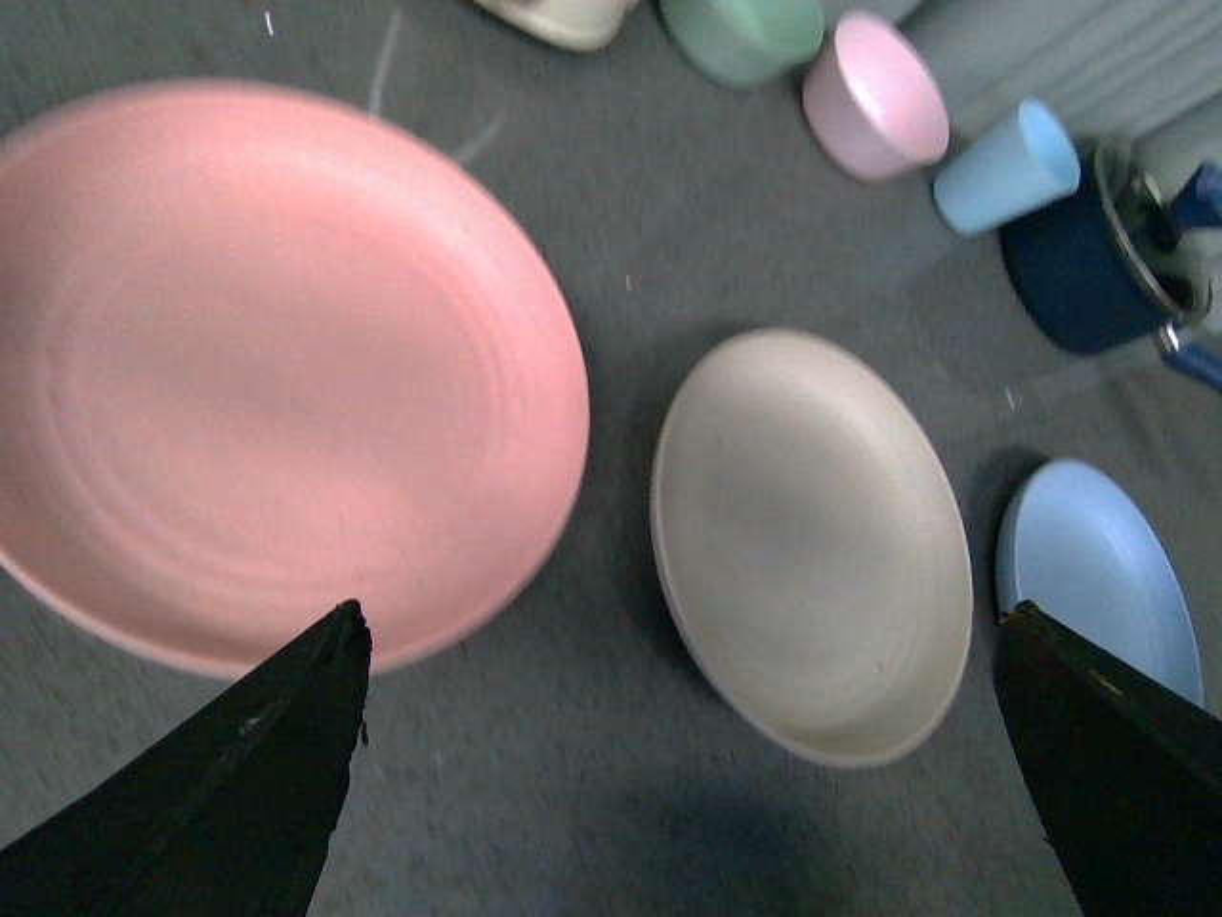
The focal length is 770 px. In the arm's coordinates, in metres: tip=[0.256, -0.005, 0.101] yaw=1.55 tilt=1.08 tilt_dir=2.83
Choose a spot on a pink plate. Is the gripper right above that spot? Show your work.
Pink plate: at (294, 371)
Where the gripper would land: (341, 768)
Error right in the image ≈ -0.044 m
Error up in the image ≈ 0.139 m
Image right, in the arm's axes = (cos(yaw), sin(yaw)) = (cos(1.55), sin(1.55)) = (0.021, 1.000)
Image up, in the arm's axes = (-sin(yaw), cos(yaw)) = (-1.000, 0.021)
Move = error right · image right + error up · image up = -0.044 · (0.021, 1.000) + 0.139 · (-1.000, 0.021) = (-0.140, -0.041) m
New position = tip + move = (0.256, -0.005) + (-0.140, -0.041) = (0.116, -0.046) m
Distance to move = √((-0.140)² + (-0.041)²) = 0.146 m
Lined up (within 0.02 m)? 0.146 ≥ 0.02, so no
